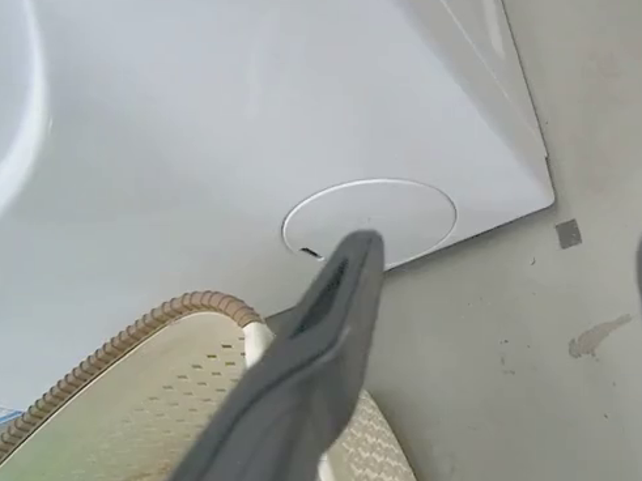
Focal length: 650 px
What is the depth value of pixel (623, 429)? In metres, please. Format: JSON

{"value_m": 0.367}

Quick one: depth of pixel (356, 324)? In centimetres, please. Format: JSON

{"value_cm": 9.3}

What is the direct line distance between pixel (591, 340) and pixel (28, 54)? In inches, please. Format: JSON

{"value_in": 13.6}

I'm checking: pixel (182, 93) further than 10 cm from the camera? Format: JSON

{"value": true}

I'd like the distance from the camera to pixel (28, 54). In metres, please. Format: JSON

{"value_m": 0.309}

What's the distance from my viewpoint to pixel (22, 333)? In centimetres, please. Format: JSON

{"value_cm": 52.8}

